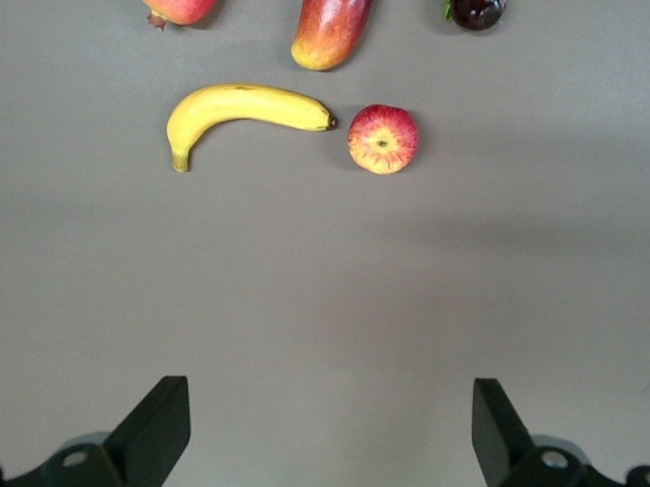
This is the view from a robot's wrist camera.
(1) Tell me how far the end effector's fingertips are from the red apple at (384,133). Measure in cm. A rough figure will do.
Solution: 36 cm
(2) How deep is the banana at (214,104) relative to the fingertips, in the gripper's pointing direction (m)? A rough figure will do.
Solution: 0.37 m
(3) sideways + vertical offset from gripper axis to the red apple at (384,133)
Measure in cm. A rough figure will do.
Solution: right 3 cm / up 12 cm
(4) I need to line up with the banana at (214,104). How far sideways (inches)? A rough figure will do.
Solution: left 6 in
